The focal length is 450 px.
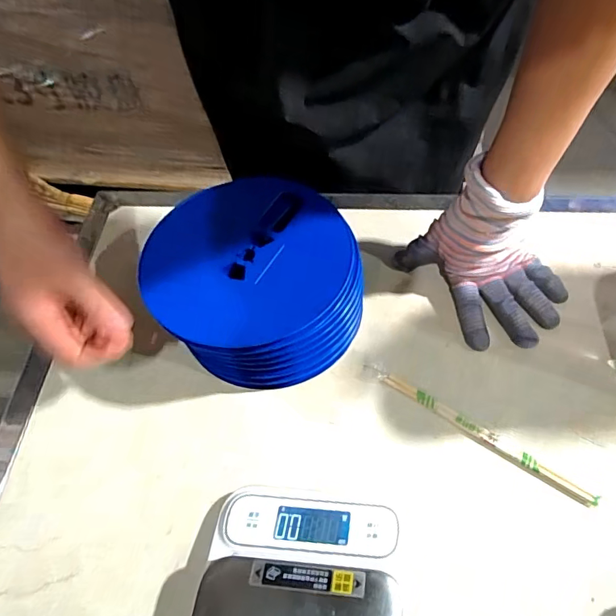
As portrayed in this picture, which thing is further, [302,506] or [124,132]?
[124,132]

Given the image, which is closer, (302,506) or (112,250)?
(302,506)

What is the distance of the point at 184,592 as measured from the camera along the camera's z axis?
0.326 metres

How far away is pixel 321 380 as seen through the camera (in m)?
0.410

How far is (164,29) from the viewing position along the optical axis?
919 mm

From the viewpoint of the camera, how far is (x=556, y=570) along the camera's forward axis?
29.4 cm

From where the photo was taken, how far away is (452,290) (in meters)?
0.436

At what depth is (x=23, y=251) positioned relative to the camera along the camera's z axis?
341 millimetres

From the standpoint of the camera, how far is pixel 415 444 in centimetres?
36.2

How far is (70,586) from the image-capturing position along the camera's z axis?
34.2 cm

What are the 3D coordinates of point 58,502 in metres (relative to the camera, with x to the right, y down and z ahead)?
(-0.204, 0.166, 0.385)

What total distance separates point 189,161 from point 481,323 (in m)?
0.910

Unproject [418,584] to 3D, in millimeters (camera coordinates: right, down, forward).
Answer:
(84, 210, 306)

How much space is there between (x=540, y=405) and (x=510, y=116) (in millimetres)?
235

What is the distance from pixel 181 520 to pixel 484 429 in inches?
10.20

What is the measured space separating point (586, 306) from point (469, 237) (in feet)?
0.469

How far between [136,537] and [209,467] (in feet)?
0.246

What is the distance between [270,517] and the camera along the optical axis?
333mm

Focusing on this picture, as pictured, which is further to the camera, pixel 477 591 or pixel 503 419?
pixel 503 419

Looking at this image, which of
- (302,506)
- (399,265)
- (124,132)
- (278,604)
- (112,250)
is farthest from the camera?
(124,132)

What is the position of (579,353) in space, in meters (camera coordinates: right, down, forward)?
(0.258, 0.044, 0.395)

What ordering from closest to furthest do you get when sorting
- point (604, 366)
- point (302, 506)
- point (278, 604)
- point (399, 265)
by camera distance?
point (278, 604) < point (302, 506) < point (604, 366) < point (399, 265)

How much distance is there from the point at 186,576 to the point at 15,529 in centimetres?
14.7
